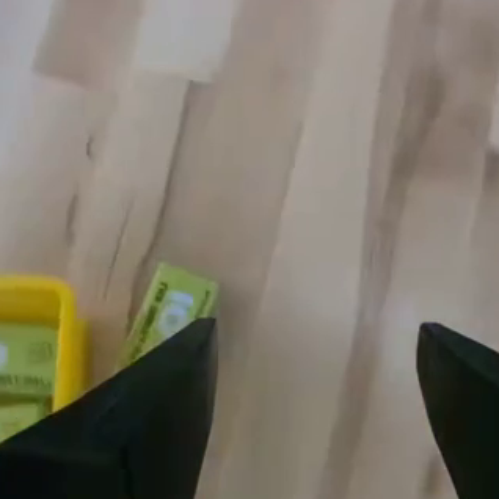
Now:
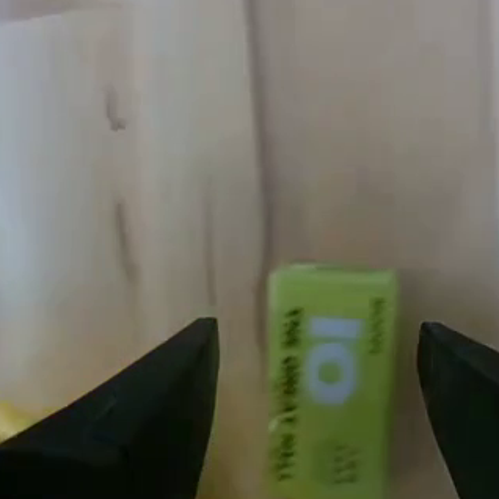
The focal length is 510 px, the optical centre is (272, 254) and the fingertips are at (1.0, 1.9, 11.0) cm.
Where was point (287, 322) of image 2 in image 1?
[159, 288]
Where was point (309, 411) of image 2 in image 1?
[150, 332]
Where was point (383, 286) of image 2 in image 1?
[212, 286]
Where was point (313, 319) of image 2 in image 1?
[172, 290]
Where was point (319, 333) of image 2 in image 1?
[173, 298]
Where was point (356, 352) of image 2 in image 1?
[189, 313]
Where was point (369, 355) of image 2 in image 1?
[194, 316]
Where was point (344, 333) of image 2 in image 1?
[186, 302]
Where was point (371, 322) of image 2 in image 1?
[202, 301]
